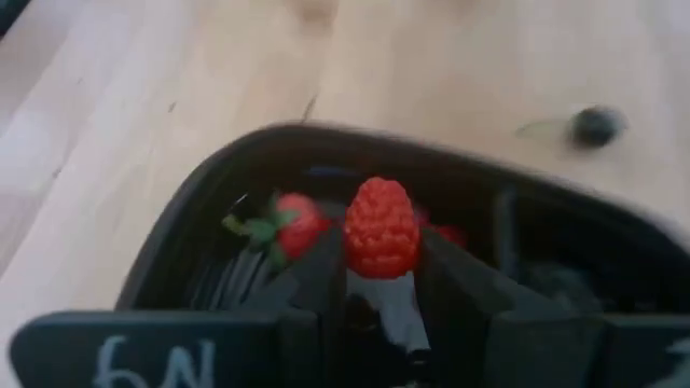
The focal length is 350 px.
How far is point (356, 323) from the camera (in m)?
0.17
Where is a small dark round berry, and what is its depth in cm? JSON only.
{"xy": [597, 122], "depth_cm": 20.9}
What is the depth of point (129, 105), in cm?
23.0
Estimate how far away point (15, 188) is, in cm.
20.3
